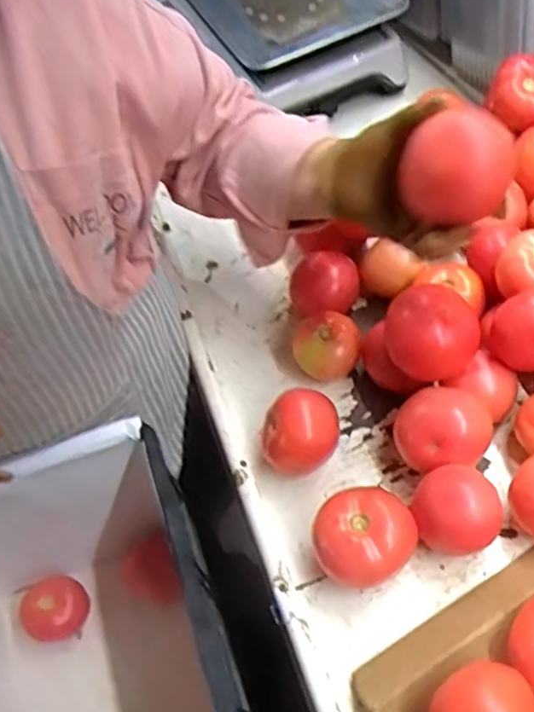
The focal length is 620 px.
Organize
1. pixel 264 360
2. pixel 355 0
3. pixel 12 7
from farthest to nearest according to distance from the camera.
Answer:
pixel 355 0
pixel 264 360
pixel 12 7

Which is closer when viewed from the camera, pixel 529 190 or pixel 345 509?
pixel 345 509

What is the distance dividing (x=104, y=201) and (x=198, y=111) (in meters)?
0.13

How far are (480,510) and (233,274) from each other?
427 millimetres

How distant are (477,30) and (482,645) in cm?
76.5

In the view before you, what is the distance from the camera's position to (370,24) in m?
0.83

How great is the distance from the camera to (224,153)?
0.61 m

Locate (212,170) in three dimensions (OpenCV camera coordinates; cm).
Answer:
(-4.6, -16.5, 63.1)

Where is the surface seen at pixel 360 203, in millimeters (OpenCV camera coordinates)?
(81, -124, 549)

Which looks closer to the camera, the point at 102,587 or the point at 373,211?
the point at 373,211

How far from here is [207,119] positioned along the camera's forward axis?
0.61 meters

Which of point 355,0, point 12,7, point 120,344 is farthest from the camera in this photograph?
point 355,0

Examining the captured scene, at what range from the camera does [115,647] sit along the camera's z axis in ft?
2.51

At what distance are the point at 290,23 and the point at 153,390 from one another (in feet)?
1.65

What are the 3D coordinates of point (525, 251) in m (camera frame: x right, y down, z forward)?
(0.253, -0.100, 0.610)

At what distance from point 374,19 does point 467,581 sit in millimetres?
685

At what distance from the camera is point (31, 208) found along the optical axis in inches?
19.50

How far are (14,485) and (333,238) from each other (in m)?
0.48

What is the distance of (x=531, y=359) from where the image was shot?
0.57 m

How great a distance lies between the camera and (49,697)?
74.7 centimetres

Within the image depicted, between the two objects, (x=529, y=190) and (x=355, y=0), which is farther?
(x=355, y=0)

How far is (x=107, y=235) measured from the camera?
561 mm

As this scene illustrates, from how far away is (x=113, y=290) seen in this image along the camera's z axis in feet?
1.99
